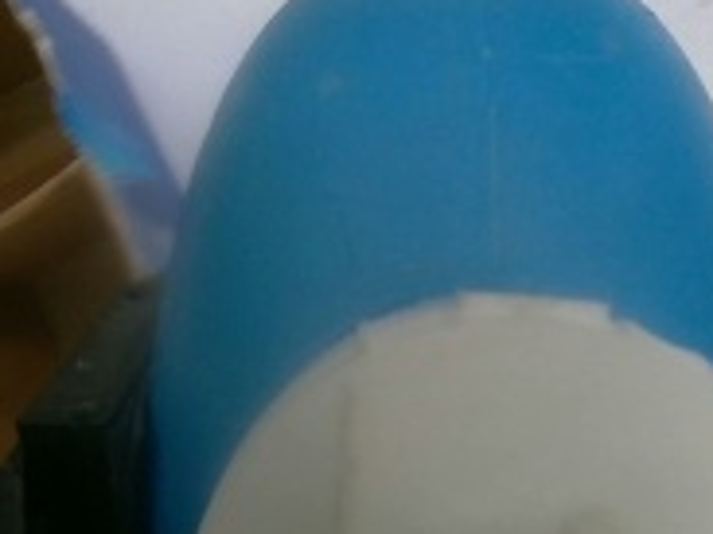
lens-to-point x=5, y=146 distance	17.3 inches
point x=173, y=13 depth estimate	17.6 inches
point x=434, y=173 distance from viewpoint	2.8 inches
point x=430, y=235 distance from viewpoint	2.7 inches
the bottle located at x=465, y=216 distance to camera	2.7 inches
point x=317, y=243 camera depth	2.8 inches
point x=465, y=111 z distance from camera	2.9 inches
